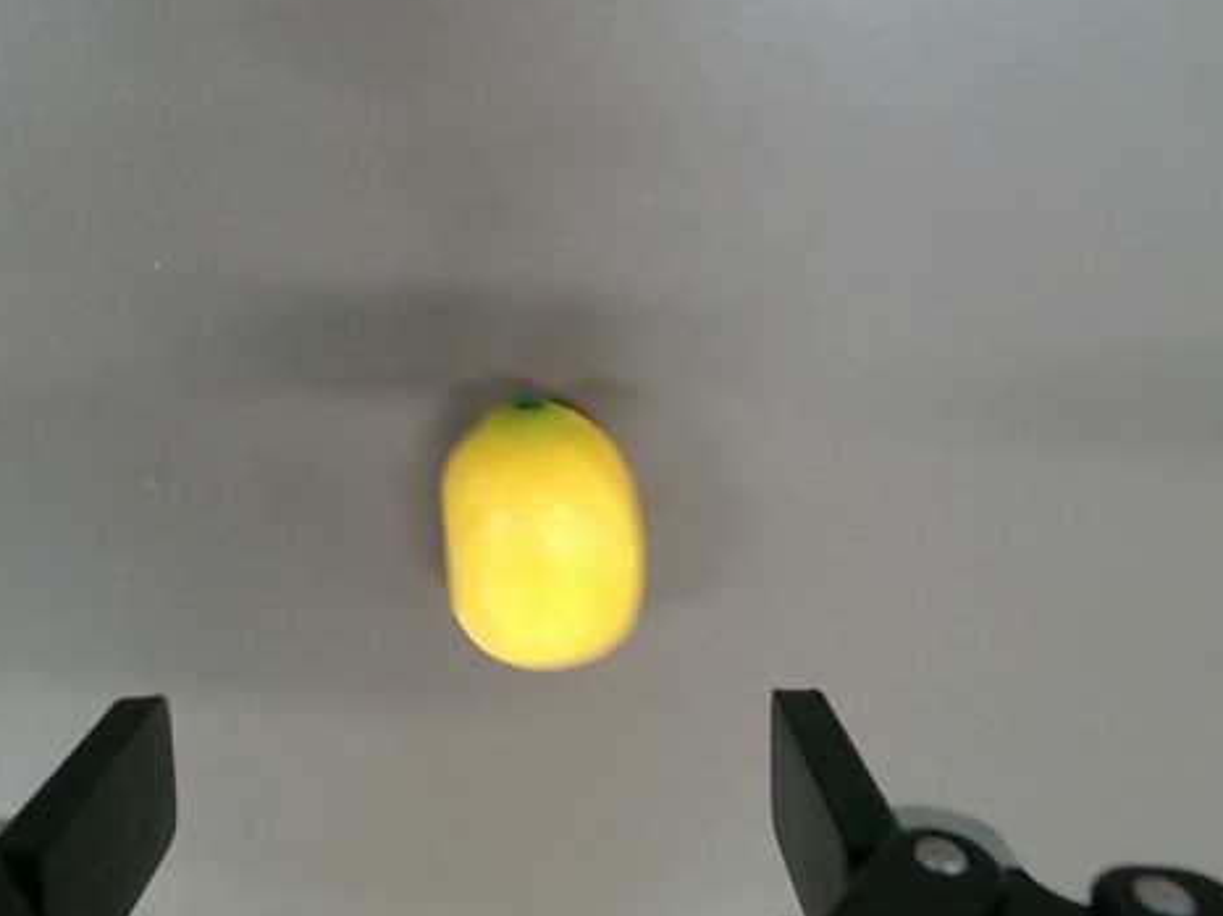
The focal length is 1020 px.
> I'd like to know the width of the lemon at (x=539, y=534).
6.2 cm
